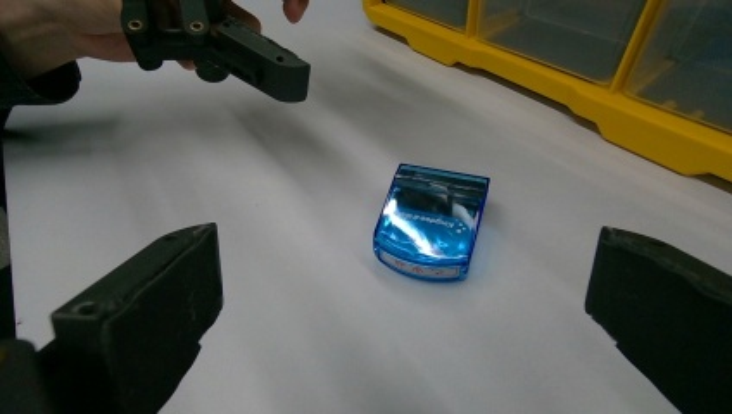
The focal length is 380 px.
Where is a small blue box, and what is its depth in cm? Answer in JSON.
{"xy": [429, 225], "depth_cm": 18.0}
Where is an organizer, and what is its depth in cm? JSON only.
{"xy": [625, 59], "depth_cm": 21.5}
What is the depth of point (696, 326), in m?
0.061
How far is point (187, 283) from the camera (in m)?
0.074
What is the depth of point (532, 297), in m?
0.170
